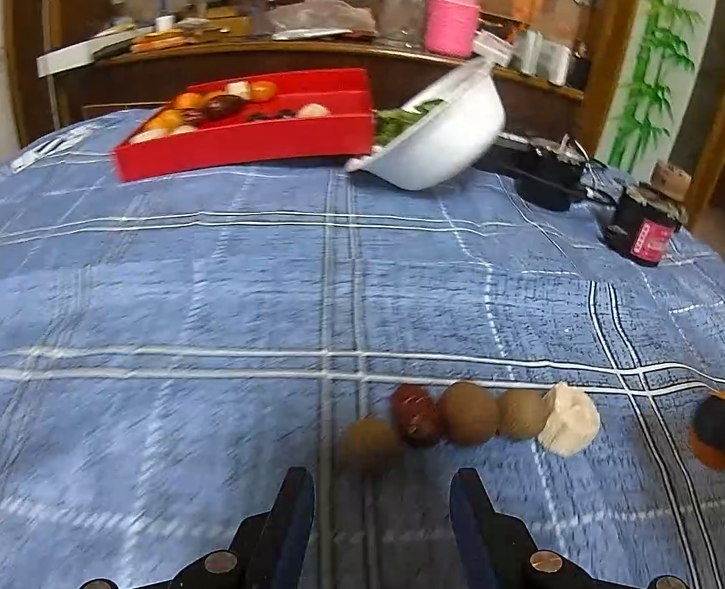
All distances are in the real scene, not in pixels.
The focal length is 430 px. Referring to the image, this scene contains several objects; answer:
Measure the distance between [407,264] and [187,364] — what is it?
137 mm

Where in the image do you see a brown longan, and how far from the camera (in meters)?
[369,446], 0.140 meters

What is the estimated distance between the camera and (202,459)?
144mm

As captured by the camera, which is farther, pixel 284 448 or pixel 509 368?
pixel 509 368

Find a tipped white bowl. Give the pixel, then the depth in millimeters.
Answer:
[434, 137], 274 millimeters

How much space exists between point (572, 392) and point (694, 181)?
73.8 centimetres

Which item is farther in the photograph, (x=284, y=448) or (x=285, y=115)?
(x=285, y=115)

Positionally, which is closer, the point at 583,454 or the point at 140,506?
the point at 140,506

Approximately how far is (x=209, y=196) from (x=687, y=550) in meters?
0.373

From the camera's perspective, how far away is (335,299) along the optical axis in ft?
0.731

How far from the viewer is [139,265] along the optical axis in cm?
22.9

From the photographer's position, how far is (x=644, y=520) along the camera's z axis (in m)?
0.132

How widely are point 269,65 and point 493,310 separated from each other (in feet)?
2.132

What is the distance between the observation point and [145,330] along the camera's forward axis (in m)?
0.194

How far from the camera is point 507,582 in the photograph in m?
0.063

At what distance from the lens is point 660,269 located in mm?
303

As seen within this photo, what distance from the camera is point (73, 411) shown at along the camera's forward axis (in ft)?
0.499

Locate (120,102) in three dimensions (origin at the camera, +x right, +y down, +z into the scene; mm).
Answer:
(-540, -461, 789)

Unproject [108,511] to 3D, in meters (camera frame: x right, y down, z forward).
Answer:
(-0.094, 0.074, 0.120)

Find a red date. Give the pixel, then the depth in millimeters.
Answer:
(414,412), 156 millimeters
